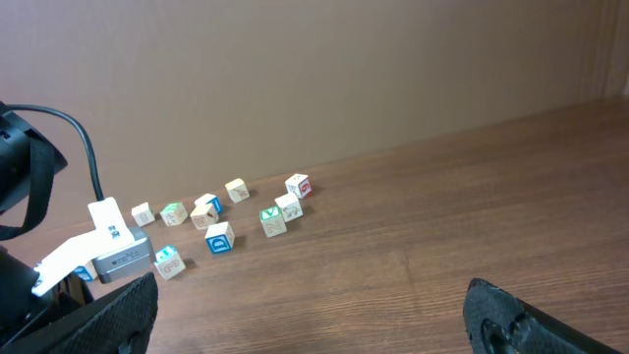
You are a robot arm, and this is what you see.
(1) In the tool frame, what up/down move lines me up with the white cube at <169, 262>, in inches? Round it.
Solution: Go 8 in down.
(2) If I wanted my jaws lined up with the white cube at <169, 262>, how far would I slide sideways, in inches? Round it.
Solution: I'd say 8 in left.
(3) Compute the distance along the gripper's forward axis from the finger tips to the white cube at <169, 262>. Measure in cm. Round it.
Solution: Estimated 27 cm.
